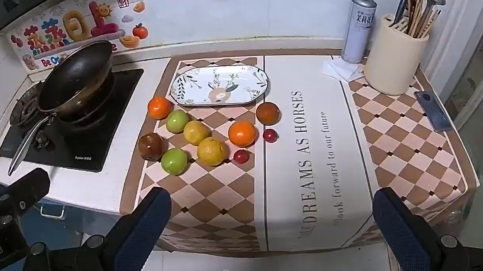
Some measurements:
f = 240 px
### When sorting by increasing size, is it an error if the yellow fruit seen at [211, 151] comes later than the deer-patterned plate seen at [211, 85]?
Yes

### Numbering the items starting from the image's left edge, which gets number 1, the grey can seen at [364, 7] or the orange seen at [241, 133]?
The orange

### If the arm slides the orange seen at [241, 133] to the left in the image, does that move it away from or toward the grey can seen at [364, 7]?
Away from

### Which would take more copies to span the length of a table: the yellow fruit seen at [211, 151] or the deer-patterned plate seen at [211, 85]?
The yellow fruit

